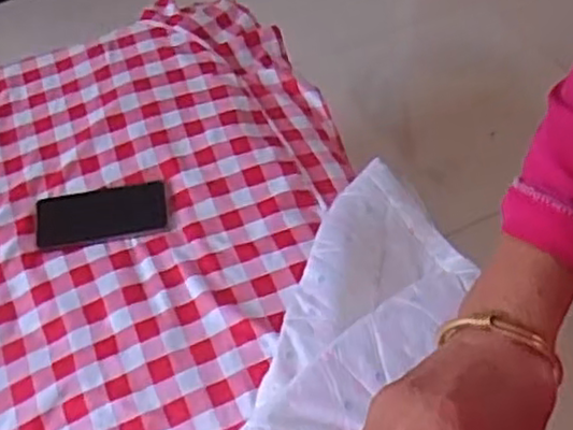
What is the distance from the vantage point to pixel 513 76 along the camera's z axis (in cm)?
168.5

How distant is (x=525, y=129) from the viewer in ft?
5.298

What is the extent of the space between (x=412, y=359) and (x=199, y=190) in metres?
0.376

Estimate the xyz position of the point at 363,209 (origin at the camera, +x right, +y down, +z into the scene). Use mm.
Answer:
(92, -7, 887)

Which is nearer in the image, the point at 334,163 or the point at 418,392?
the point at 418,392

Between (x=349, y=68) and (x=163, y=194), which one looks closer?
(x=163, y=194)

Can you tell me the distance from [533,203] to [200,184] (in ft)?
2.033

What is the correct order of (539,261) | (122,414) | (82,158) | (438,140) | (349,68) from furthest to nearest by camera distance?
1. (349,68)
2. (438,140)
3. (82,158)
4. (122,414)
5. (539,261)

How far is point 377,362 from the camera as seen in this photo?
691 millimetres

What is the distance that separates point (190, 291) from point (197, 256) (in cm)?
5.2

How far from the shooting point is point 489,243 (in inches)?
56.03

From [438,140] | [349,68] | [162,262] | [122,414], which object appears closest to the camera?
[122,414]

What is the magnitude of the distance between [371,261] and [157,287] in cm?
24.8

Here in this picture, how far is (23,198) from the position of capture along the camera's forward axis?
94.9cm

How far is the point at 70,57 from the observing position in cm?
108.4

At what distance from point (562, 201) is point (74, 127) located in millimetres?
774

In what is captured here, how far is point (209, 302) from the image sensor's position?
848 mm

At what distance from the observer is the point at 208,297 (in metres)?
0.851

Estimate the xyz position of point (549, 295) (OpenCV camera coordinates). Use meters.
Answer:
(0.125, 0.038, 0.353)

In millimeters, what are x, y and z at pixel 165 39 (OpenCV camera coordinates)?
(-179, -260, 1103)

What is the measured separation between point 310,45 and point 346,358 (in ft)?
4.079

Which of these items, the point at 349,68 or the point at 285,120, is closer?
the point at 285,120

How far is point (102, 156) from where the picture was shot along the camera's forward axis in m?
0.974
